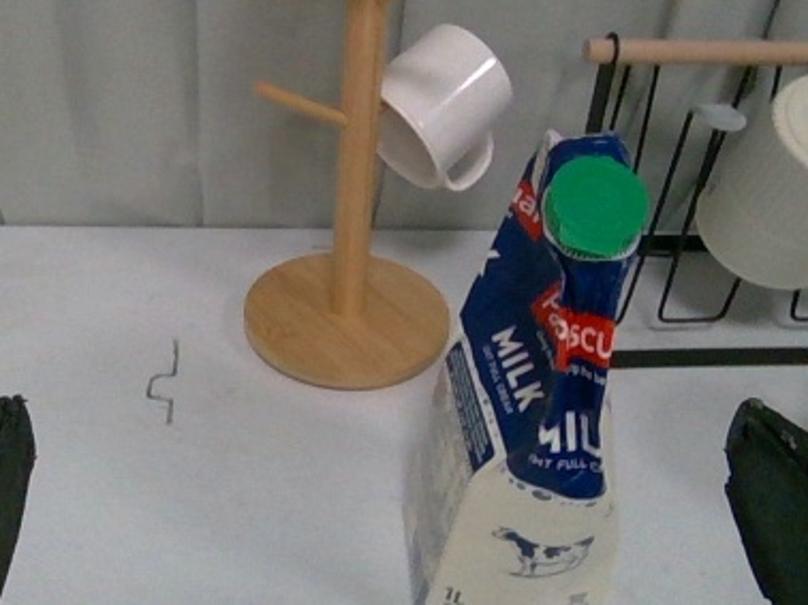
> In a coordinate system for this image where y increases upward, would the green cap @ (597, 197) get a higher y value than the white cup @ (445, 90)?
no
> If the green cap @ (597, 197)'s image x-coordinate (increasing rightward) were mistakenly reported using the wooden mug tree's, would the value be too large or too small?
too small
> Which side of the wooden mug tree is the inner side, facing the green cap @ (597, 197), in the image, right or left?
right
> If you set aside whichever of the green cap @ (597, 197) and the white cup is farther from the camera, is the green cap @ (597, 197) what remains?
yes
